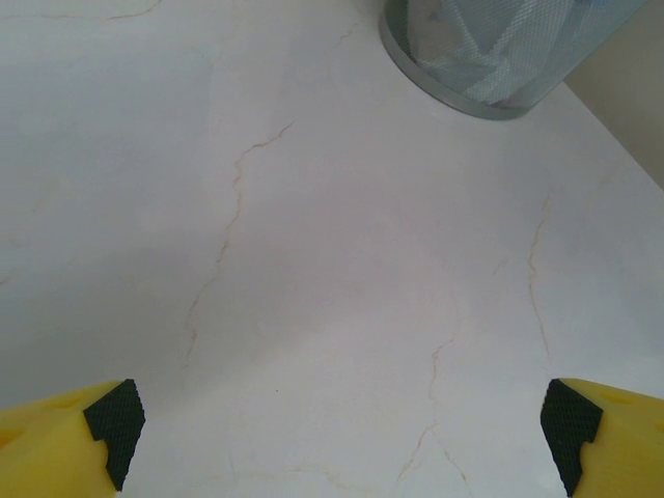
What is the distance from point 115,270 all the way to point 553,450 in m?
0.24

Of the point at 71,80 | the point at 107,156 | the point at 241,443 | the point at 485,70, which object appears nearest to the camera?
the point at 241,443

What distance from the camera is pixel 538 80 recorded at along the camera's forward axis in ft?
1.33

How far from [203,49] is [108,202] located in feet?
0.58

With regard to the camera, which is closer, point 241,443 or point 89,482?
point 89,482

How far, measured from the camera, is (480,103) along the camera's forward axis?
42.4 cm

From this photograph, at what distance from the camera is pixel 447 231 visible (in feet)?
1.13

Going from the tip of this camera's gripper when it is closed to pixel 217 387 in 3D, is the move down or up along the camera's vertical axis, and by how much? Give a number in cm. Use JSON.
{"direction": "down", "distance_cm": 4.5}

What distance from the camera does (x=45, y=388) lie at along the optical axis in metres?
0.21

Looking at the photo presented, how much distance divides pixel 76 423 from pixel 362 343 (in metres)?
0.21

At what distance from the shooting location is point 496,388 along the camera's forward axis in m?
0.29

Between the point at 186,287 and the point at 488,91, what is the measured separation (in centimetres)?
34.5

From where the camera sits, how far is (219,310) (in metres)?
0.26

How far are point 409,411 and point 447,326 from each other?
0.07 meters

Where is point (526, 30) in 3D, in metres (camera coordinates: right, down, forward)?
(0.168, -0.189, 0.351)

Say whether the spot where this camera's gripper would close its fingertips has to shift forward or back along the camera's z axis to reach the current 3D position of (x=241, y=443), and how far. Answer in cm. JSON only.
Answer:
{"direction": "forward", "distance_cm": 13.0}

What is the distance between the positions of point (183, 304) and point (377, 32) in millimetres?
373

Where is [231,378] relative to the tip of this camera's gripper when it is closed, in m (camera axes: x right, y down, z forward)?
(-0.061, 0.041, 0.145)

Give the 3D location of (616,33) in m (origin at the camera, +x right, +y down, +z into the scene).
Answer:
(0.357, -0.270, 0.508)

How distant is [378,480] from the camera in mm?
236

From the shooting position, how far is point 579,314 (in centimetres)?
34.6

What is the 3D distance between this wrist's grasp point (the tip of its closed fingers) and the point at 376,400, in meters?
0.18

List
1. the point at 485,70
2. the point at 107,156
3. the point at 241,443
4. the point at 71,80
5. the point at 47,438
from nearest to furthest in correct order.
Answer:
the point at 47,438
the point at 241,443
the point at 107,156
the point at 71,80
the point at 485,70

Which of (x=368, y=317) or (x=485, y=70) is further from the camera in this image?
(x=485, y=70)

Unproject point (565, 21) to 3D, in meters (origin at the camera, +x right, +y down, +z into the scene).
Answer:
(0.198, -0.193, 0.343)

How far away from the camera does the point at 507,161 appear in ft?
1.37

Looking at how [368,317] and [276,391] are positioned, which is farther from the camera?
[368,317]
